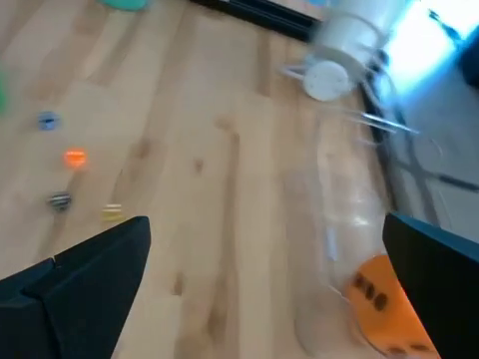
In the camera's view, which way, right or left, should the blue die at pixel <47, 119> be pushed to move it away from the gripper?
=> left
From the camera's view, which side of the gripper, right or left, is opposite the side the blue die at pixel <47, 119> is on?
=> right
